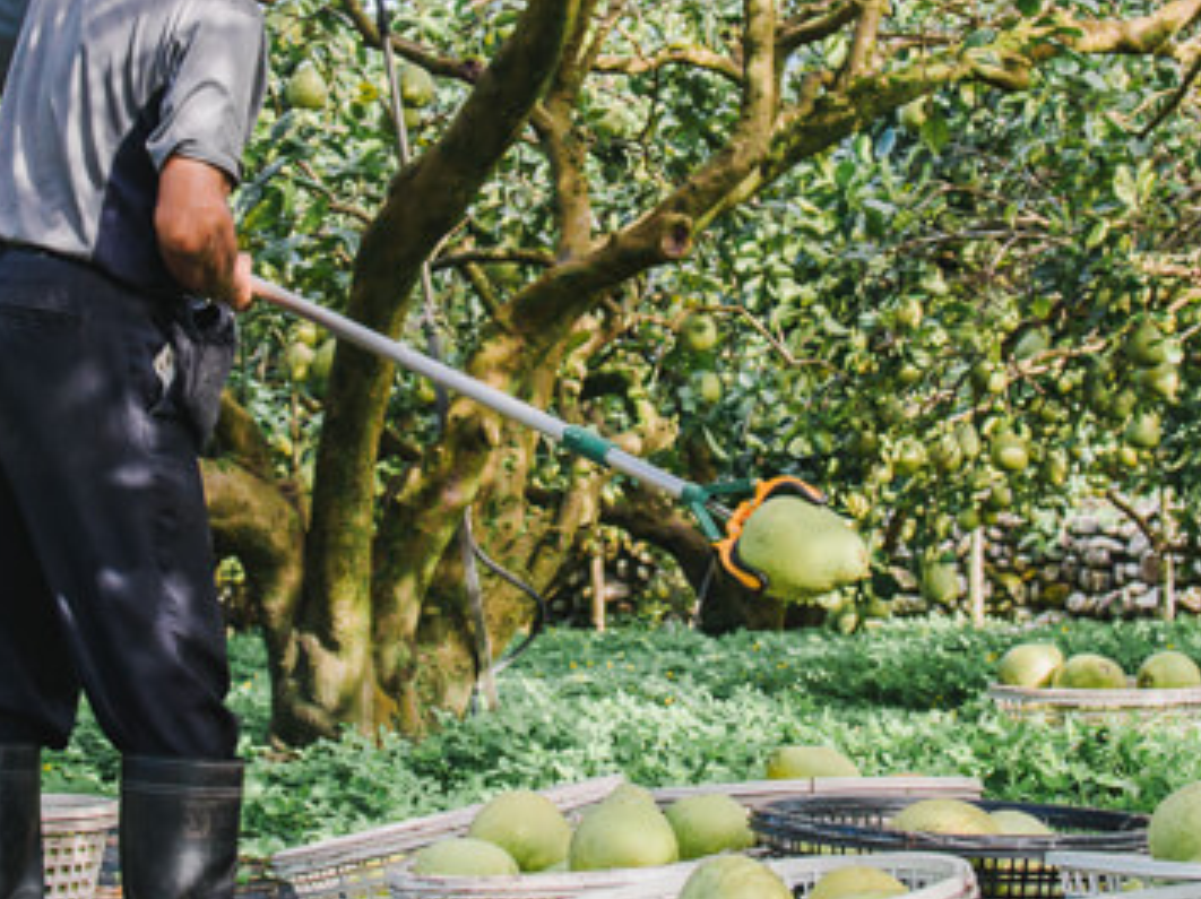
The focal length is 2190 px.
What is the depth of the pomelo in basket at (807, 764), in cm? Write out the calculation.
Edges: (765, 768), (855, 764)
Real size ≈ 16.4 cm
Apparent size = sqrt((855 - 765)^2 + (768 - 764)^2) = 90 px
Distance from the camera = focal length * real size / apparent size = 2190 * 16.4 / 90 = 399.1 cm
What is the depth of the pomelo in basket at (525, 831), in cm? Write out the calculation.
Edges: (466, 832), (572, 832)
Real size ≈ 16.2 cm
Apparent size = 572 - 466 = 106 px
Distance from the camera = focal length * real size / apparent size = 2190 * 16.2 / 106 = 334.7 cm
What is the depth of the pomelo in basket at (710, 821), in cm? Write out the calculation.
Edges: (670, 825), (750, 810)
Real size ≈ 12.5 cm
Apparent size = sqrt((750 - 670)^2 + (825 - 810)^2) = 81 px
Distance from the camera = focal length * real size / apparent size = 2190 * 12.5 / 81 = 338.0 cm
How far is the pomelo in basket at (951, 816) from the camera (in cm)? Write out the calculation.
Edges: (891, 818), (996, 825)
Real size ≈ 15.9 cm
Apparent size = sqrt((996 - 891)^2 + (825 - 818)^2) = 105 px
Distance from the camera = focal length * real size / apparent size = 2190 * 15.9 / 105 = 331.6 cm
